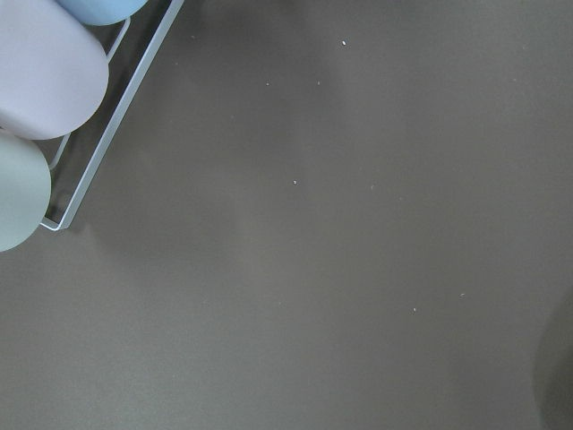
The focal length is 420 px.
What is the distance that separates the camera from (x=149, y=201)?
1.090ft

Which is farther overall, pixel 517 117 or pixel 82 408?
pixel 82 408

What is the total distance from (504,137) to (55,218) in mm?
358

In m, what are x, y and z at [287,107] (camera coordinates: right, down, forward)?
(0.001, -0.084, 0.320)

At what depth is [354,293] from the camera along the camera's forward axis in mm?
332

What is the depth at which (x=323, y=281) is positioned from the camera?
1.091 ft

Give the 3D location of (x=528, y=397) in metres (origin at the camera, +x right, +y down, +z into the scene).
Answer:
(0.195, 0.145, 0.334)

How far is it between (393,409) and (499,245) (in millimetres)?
157

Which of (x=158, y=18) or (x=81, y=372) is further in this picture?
(x=81, y=372)

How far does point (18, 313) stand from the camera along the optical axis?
345mm

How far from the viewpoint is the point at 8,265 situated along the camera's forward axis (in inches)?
13.44

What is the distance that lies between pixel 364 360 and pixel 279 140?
0.189 meters

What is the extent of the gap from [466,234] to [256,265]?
0.166 m

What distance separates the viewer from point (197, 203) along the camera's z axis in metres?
0.331

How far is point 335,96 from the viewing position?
0.318 m

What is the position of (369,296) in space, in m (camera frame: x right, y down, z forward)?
(0.066, 0.063, 0.332)

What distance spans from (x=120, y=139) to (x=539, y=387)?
389 mm

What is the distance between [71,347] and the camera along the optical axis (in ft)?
1.133

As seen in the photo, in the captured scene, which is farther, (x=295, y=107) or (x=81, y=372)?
(x=81, y=372)

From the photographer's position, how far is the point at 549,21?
0.307 metres

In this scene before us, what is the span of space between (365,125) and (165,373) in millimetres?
257
